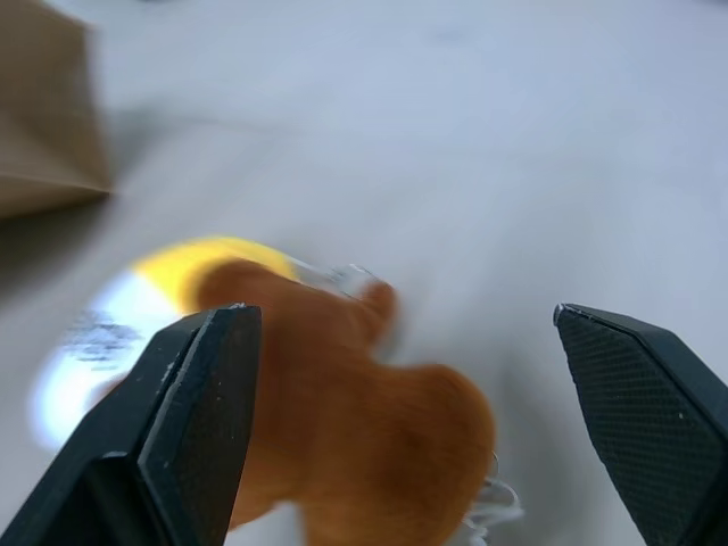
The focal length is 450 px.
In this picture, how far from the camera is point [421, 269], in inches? 7.8 inches
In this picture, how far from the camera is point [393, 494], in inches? 4.0 inches
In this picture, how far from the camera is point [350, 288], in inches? 7.5 inches
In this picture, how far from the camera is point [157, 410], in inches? 2.4 inches
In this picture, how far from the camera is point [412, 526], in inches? 4.0 inches
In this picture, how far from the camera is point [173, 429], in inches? 2.3 inches
